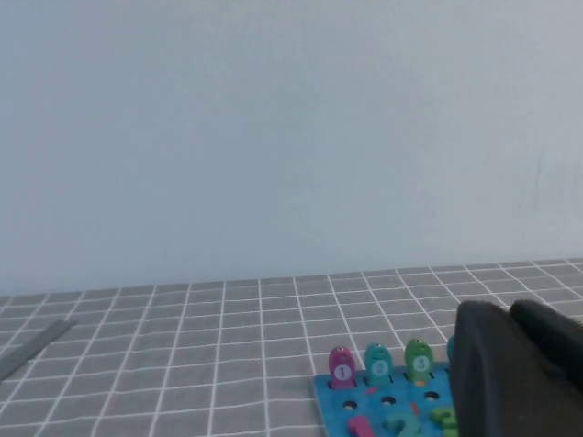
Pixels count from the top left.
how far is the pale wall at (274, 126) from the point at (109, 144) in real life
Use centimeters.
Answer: ~21.1 centimetres.
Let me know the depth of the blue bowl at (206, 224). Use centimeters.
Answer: No blue bowl visible.
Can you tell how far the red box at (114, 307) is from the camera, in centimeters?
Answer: Not found.
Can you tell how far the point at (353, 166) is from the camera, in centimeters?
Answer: ~75.0 centimetres.
